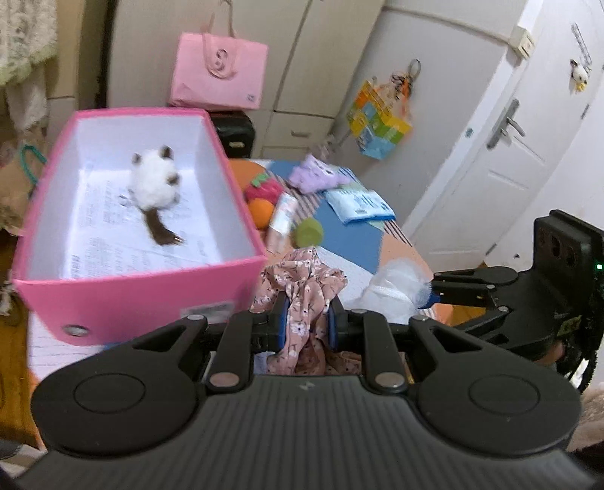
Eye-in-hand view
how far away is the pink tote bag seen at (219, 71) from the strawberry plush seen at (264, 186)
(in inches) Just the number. 25.5
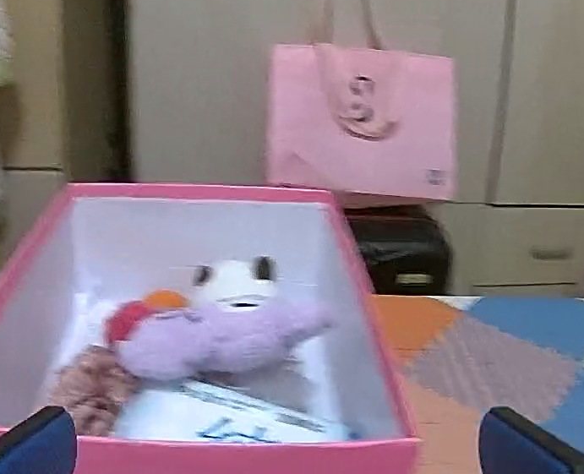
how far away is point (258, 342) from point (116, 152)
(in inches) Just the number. 46.1
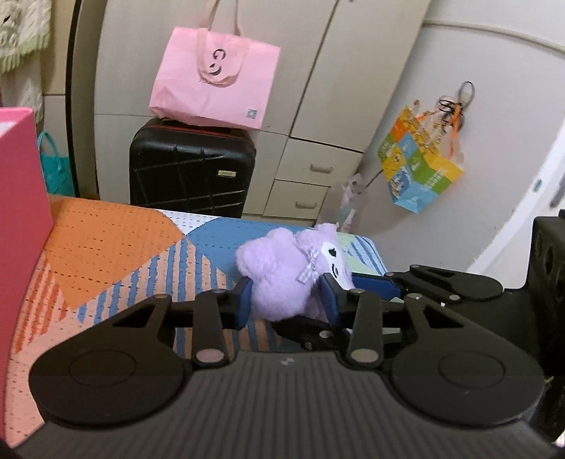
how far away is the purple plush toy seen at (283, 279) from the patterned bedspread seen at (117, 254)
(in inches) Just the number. 5.6
